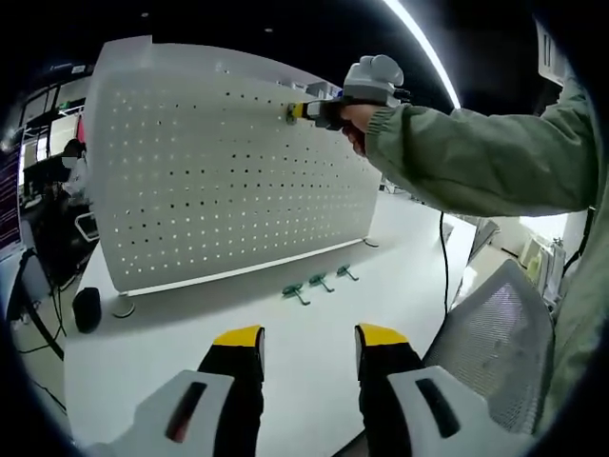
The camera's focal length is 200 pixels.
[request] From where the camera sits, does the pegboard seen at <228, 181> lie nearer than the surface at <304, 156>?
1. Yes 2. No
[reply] 1
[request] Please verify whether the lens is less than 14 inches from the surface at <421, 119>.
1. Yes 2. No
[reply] 1
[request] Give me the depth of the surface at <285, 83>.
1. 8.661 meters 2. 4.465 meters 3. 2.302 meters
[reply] 3
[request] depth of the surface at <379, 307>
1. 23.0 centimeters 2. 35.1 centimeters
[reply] 2
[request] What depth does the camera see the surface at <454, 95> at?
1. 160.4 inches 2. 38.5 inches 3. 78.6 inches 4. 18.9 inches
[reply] 3
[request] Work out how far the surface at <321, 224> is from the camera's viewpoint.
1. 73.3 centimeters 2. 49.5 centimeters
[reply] 2
